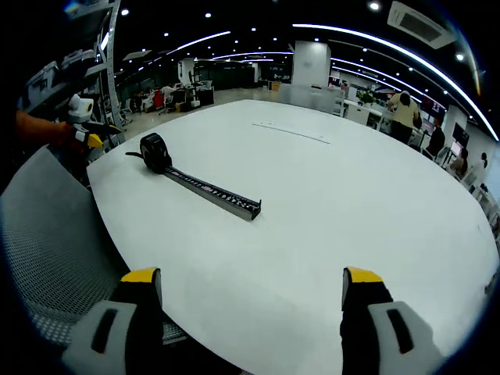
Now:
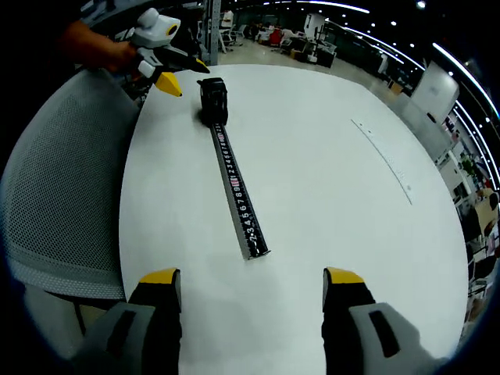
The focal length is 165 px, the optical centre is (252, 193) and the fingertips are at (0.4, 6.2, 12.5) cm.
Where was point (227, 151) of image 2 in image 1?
[186, 177]
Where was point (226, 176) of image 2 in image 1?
[197, 188]
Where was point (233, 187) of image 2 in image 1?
[208, 190]
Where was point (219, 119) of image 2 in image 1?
[166, 164]
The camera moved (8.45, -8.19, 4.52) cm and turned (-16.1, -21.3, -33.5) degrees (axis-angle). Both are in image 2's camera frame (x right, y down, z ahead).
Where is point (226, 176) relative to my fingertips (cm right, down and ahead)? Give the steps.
Same point in image 1: (197, 188)
Lens distortion: small
With the camera's turn undone = (197, 188) rotated by (16.1, 21.3, 33.5) degrees = (282, 130)
Shift in x = 282 - 226 = 56 px
Pixels from centre = 282 - 252 = 30 px
Depth = (focal length * move right - pixels from centre * move ahead) / shift = (165 * 8.45 - 30 * 4.52) / 56 = (1394.25 - 135.6) / 56 = 1258.65 / 56 = 22.5 cm
Right of the camera = (x - centre x) * depth / focal length = (226 - 252) * 22.5 / 165 = -3.5 cm
Down from the camera = (y - centre y) * depth / focal length = (176 - 193) * 22.5 / 165 = -2.3 cm
From the fingertips = (right, down, depth) - fingertips = (-3.5, -2.3, 22.5) - (0.4, 6.2, 12.5) = (-3.9, -8.5, 10.0) cm
Between the fingers? no
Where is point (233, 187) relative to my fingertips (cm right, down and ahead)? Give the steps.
Same point in image 1: (208, 190)
Lens distortion: small
With the camera's turn undone = (208, 190) rotated by (16.1, 21.3, 33.5) degrees = (290, 138)
Shift in x = 290 - 233 = 57 px
Pixels from centre = 290 - 252 = 38 px
Depth = (focal length * move right - pixels from centre * move ahead) / shift = (165 * 8.45 - 38 * 4.52) / 57 = (1394.25 - 171.76) / 57 = 1222.49 / 57 = 21.4 cm
Right of the camera = (x - centre x) * depth / focal length = (233 - 252) * 21.4 / 165 = -2.5 cm
Down from the camera = (y - centre y) * depth / focal length = (187 - 193) * 21.4 / 165 = -0.8 cm
From the fingertips = (right, down, depth) - fingertips = (-2.5, -0.8, 21.4) - (0.4, 6.2, 12.5) = (-2.9, -7.0, 8.9) cm
Between the fingers? no
